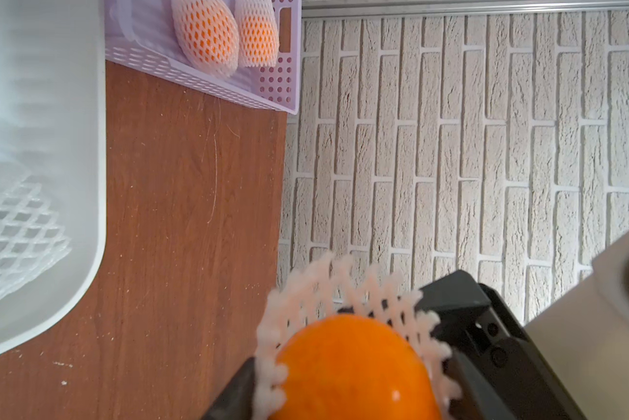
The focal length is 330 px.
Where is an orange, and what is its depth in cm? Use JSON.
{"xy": [360, 410], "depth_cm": 7.6}
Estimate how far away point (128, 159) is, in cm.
31.5
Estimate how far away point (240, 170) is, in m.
0.520
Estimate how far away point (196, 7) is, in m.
0.344
